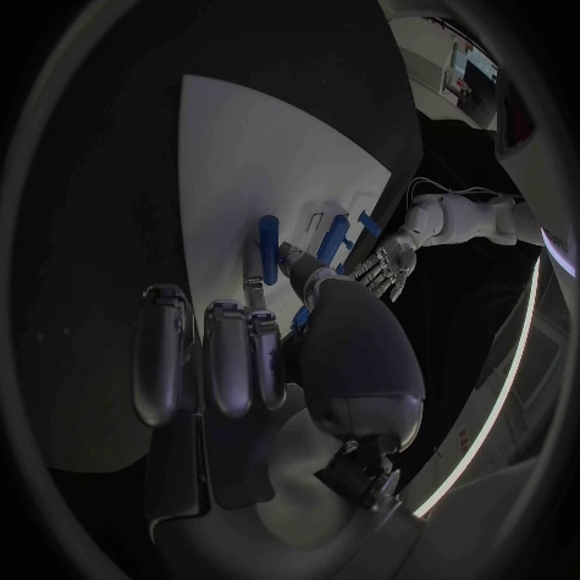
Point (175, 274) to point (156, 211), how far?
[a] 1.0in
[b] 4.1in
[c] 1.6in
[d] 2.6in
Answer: [c]
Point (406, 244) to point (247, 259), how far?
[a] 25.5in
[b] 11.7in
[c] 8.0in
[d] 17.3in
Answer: [d]
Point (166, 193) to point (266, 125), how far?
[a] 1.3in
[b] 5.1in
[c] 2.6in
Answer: [c]
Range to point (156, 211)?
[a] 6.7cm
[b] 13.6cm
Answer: [a]
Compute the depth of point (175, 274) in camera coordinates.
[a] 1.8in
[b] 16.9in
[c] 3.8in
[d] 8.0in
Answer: [c]
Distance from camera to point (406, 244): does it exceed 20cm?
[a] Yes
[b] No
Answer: [a]
